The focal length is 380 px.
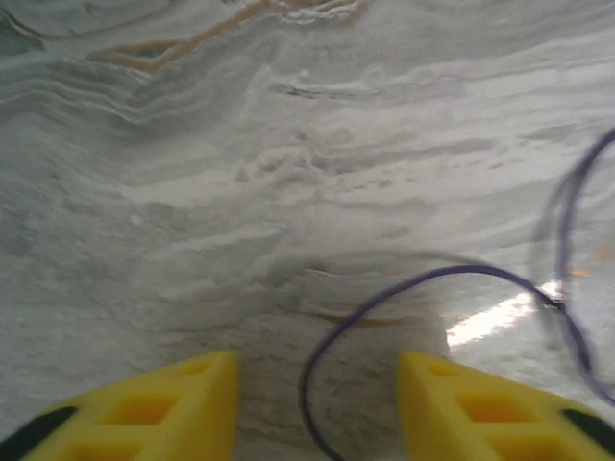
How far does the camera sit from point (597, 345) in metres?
0.095

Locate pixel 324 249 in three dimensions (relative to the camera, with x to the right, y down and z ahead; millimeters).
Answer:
(3, 4, 92)

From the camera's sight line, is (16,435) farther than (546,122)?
No

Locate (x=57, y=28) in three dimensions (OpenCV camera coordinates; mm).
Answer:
(-59, -47, 86)

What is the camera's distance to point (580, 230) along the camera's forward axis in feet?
0.306

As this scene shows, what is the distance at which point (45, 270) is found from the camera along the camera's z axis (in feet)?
0.295

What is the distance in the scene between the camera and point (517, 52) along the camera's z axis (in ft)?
0.295

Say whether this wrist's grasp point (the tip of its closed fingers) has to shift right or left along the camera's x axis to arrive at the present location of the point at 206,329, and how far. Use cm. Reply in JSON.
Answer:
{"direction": "left", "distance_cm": 2.7}

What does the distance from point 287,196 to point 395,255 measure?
0.098ft

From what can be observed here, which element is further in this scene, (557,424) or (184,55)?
(184,55)

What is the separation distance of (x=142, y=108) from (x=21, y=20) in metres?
0.033

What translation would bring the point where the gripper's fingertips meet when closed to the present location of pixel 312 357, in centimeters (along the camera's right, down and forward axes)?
(-0.1, -0.4, 0.1)

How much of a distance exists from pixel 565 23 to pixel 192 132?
0.093 metres

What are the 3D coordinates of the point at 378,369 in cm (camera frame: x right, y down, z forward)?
(1.7, 3.5, 9.4)

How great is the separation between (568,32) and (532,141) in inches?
1.07

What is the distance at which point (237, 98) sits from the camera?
89mm

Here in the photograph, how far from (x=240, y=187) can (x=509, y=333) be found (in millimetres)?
76

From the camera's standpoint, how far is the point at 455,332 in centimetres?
9.4

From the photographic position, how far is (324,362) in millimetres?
94

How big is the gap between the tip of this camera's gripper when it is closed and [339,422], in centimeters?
1.5

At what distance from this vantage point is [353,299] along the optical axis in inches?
3.65

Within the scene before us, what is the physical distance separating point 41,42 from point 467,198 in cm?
10.7

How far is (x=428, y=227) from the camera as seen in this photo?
9.2cm
